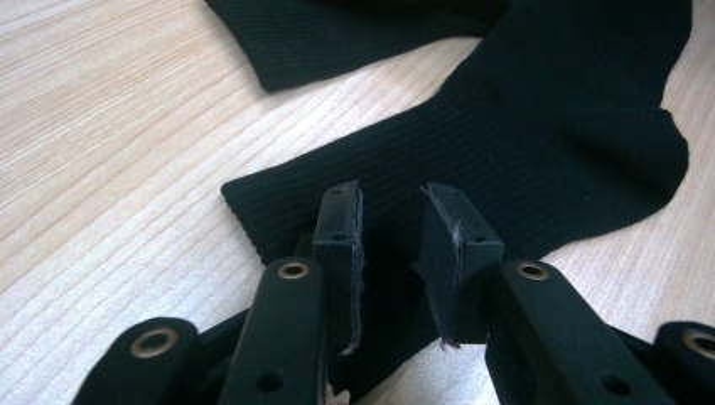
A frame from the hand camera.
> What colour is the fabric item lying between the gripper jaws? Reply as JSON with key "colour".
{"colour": "black"}
> From the camera's point of view, is the spot at (x=349, y=63) more than 6 cm away?
yes
> How far back from the lens is the spot at (x=198, y=134)?
roughly 13.5 cm
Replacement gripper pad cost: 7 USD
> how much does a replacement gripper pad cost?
7 USD
> The black sock near (x=540, y=159) closer than 30 cm to the lens?
yes
> Range to the spot at (x=289, y=46)?
roughly 15.3 cm
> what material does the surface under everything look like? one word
Wood
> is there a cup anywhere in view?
No, no cup visible.
